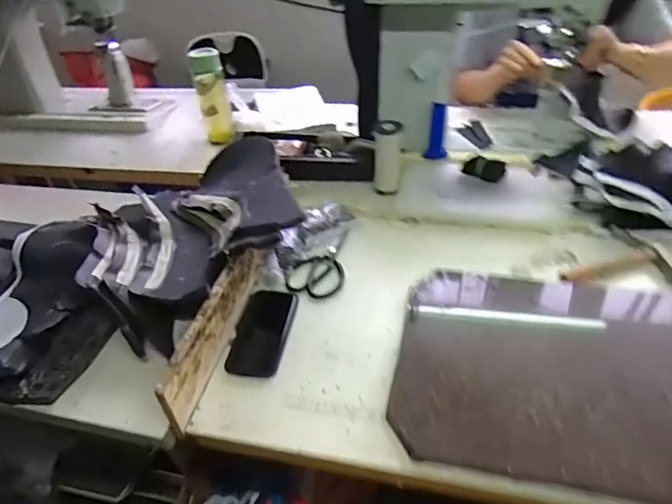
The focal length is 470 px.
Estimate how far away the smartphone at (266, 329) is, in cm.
75.9
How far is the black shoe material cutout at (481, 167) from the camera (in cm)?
98.6
